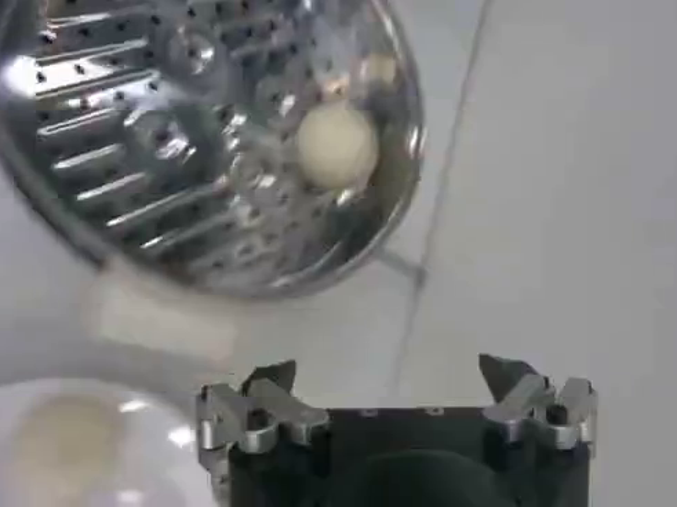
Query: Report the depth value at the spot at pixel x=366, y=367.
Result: 0.566 m
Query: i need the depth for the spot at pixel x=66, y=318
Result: 0.423 m
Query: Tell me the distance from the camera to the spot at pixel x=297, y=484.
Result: 0.109 m
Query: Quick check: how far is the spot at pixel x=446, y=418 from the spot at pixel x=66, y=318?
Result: 0.404 m
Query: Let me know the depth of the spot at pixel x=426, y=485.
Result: 0.101 m
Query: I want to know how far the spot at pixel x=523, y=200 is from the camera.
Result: 0.526 m
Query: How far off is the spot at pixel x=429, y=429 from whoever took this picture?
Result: 0.125 m
